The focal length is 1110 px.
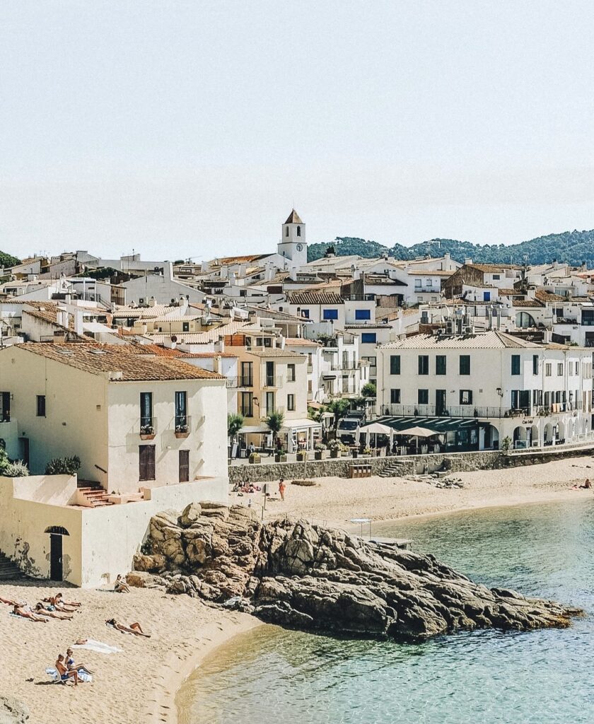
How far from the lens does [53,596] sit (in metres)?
33.4

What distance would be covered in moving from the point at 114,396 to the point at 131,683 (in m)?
13.1

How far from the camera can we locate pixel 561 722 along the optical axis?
1102 inches

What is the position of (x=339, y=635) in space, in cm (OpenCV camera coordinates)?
(131, 834, 3400)

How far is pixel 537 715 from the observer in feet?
93.2

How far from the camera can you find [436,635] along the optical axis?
34.3 metres

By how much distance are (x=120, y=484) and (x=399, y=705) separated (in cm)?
1484

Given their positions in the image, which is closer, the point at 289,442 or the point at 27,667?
the point at 27,667

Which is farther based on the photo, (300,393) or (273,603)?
(300,393)

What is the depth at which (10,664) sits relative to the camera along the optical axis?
27953 millimetres

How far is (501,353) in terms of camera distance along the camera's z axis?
71062mm

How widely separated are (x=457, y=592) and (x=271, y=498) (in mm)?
19286

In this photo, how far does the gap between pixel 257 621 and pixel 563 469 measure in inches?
1558

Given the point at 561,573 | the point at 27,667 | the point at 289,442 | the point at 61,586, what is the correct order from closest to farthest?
the point at 27,667 → the point at 61,586 → the point at 561,573 → the point at 289,442

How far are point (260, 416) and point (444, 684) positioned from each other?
3738 cm

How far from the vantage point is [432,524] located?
5291cm

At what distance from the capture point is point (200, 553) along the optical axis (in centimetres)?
3741

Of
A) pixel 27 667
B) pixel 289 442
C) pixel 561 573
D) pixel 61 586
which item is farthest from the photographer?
pixel 289 442

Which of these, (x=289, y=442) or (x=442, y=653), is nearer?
(x=442, y=653)

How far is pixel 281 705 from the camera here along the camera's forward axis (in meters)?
28.4

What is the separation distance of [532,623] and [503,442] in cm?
3565

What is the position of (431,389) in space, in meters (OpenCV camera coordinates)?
(8.81, 1.78, 72.88)

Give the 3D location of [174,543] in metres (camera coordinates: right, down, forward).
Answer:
(-4.14, 6.12, 37.56)
